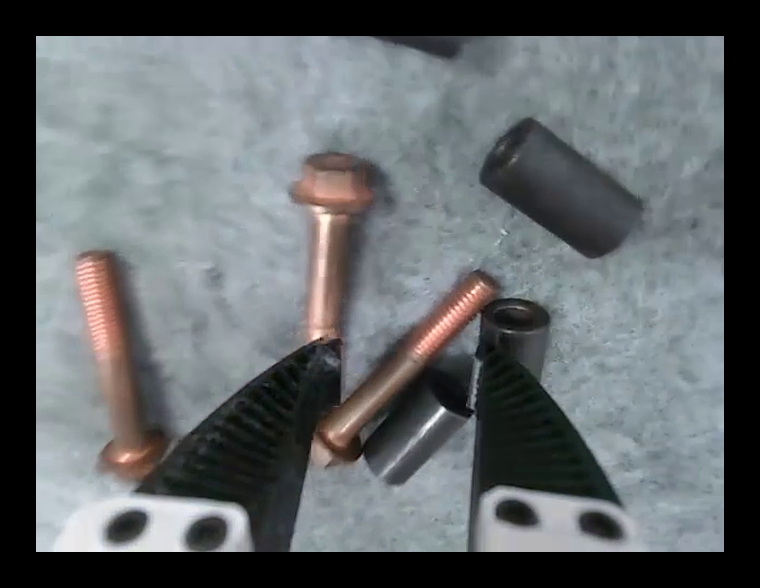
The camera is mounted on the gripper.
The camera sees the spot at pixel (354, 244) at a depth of 13 cm.
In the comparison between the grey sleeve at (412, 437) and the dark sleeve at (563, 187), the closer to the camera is the dark sleeve.
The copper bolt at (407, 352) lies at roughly 14 cm from the camera.
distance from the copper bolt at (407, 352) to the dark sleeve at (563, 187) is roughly 6 cm
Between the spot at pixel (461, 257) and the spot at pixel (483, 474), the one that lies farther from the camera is the spot at pixel (461, 257).
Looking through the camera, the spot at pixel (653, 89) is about 11 cm away.
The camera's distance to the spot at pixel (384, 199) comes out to 13 cm.
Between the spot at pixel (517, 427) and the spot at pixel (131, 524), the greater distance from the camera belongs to the spot at pixel (517, 427).
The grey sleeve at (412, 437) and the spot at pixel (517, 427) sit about 5 cm from each other.
